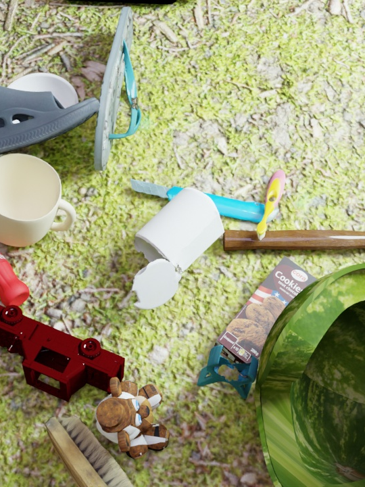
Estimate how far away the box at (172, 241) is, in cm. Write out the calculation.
Endpoints: (215, 204), (135, 304)
True span ≈ 15.9 cm
Apparent span = √((215 - 135)² + (304 - 204)²) = 128 px
Focal length ≈ 620 px
Distance from the camera = focal length · true span / apparent span = 620 · 15.9 / 128 = 77.0 cm
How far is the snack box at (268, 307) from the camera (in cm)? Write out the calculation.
Endpoints: (299, 266), (229, 359)
True span ≈ 14.4 cm
Apparent span = √((299 - 229)² + (359 - 266)²) = 116 px
Distance from the camera = focal length · true span / apparent span = 620 · 14.4 / 116 = 77.0 cm
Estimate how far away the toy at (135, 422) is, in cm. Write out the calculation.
Endpoints: (131, 381), (131, 457)
True span ≈ 8.3 cm
Apparent span = 457 - 381 = 76 px
Distance from the camera = focal length · true span / apparent span = 620 · 8.3 / 76 = 67.7 cm
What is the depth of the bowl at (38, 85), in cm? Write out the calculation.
Endpoints: (16, 79), (78, 102)
True span ≈ 9.4 cm
Apparent span = √((78 - 16)² + (102 - 79)²) = 66 px
Distance from the camera = focal length · true span / apparent span = 620 · 9.4 / 66 = 88.3 cm
